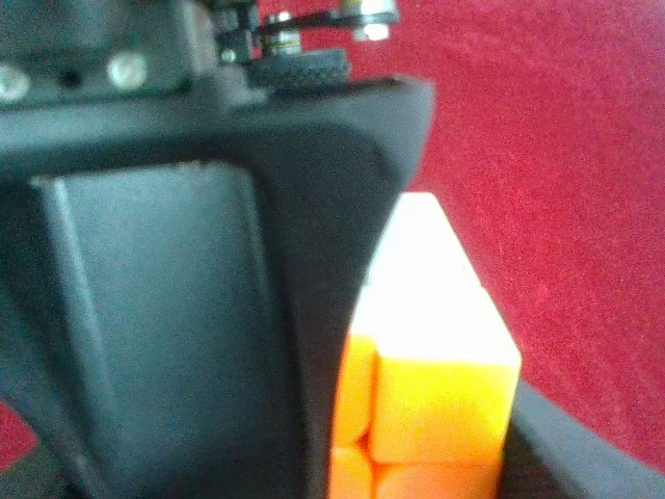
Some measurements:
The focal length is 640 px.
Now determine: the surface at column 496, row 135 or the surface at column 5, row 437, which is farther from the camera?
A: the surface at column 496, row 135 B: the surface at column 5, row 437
A
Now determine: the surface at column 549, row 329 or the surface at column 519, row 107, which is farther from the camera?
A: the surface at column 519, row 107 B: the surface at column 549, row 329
A
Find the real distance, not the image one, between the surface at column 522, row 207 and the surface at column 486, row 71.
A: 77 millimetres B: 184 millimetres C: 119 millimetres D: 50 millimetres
C
